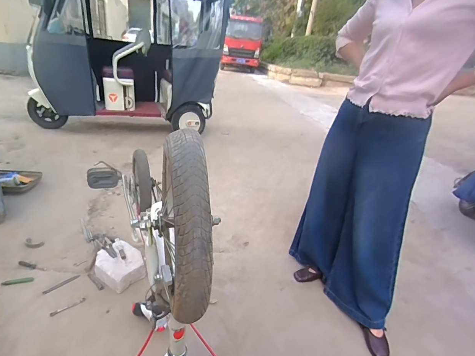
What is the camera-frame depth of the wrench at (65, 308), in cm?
119.3
